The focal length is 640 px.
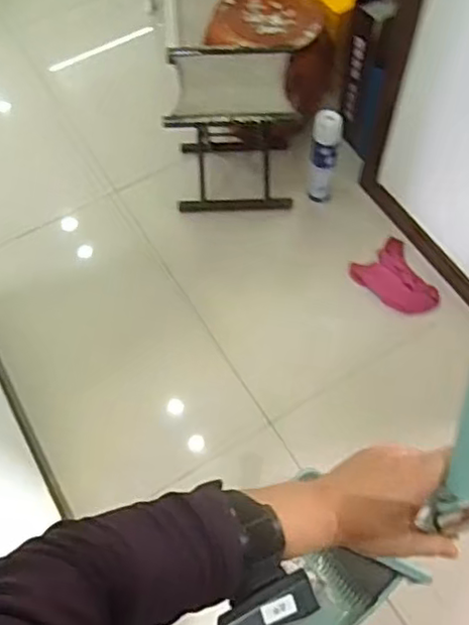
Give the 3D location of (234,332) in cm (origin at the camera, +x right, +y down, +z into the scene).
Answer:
(0.0, 6.0, 198.9)

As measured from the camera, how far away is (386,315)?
1.635 m

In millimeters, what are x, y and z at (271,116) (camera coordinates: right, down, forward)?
(86, -452, 1476)

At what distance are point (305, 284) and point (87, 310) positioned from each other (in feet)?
2.106

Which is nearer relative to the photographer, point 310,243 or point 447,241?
point 447,241

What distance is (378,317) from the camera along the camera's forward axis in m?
1.642

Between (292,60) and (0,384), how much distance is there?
1.046 m

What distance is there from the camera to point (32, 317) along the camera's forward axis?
6.017 feet

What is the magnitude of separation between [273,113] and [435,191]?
427 millimetres

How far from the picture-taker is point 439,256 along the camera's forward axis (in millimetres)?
1612

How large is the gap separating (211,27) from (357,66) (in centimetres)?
39.7

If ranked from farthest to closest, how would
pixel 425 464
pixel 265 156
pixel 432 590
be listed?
pixel 265 156 > pixel 432 590 > pixel 425 464

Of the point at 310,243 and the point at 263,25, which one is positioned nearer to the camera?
the point at 263,25

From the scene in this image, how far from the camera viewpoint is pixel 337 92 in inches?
70.12

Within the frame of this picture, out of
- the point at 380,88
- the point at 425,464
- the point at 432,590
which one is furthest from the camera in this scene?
the point at 380,88

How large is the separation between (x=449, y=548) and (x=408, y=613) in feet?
3.045

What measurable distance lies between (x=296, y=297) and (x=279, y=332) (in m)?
0.125

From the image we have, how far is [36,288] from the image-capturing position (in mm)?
1847

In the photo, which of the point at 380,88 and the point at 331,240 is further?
the point at 331,240

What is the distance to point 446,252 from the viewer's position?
1.590m

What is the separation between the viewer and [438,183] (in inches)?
59.65

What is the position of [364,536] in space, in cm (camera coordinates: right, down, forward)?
(10.0, 17.2, 49.3)

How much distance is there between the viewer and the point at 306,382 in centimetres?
192.0
